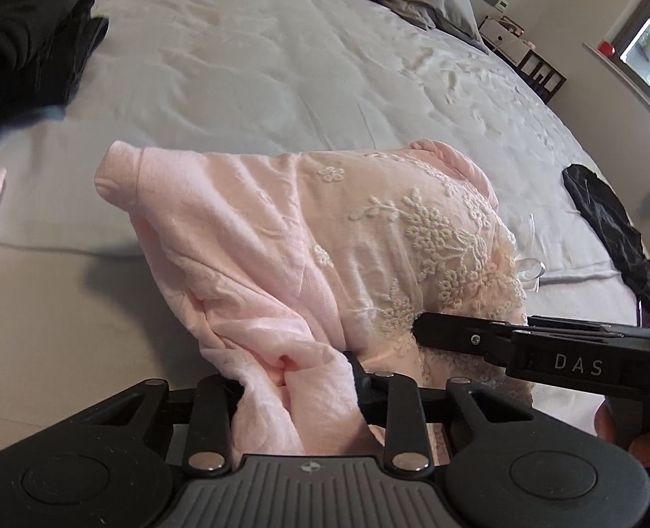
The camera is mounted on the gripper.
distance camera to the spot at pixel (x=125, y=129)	230 mm
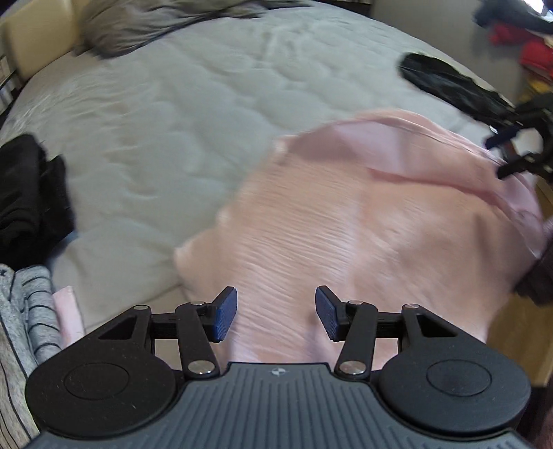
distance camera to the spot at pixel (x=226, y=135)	365 mm
